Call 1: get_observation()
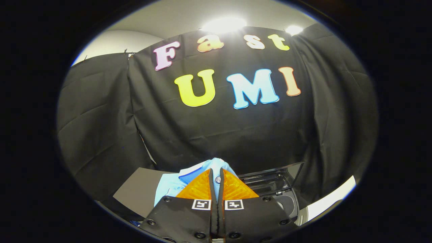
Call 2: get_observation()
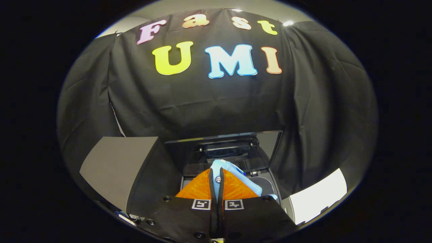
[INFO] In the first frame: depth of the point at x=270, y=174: 13in
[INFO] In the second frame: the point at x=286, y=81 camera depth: 30in
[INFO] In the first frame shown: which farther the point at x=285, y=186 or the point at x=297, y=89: the point at x=297, y=89
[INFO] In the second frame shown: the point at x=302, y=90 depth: 25in
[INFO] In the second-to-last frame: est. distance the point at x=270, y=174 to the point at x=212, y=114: 25in
